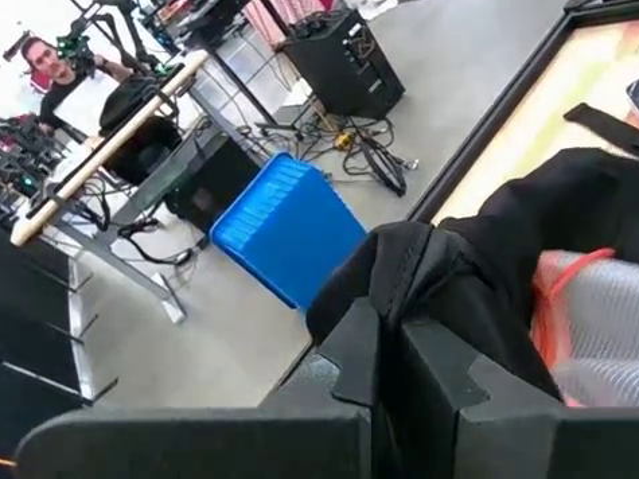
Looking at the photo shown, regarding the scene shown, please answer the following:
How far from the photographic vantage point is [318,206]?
5.158 ft

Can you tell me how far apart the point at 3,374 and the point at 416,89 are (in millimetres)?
2666

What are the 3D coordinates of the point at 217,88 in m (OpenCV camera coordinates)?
(-0.727, -1.086, 3.180)

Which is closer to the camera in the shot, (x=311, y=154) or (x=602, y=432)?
(x=602, y=432)

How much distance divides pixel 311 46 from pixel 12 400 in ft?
7.631

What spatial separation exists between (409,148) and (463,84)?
47.8cm

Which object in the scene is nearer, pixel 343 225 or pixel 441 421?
pixel 441 421

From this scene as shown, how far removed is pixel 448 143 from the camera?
2.003 m

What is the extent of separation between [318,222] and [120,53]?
1.626 metres

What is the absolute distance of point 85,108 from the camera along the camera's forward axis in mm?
2321

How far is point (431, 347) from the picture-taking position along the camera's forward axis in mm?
76

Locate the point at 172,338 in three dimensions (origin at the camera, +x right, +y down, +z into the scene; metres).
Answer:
(-0.815, 0.554, 2.484)

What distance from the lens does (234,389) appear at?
191.3cm

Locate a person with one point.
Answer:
(47,58)

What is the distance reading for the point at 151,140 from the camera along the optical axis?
2.596m

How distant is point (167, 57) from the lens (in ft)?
8.301

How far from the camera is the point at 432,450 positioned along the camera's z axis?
2.72 inches

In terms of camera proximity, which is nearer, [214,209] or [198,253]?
[214,209]
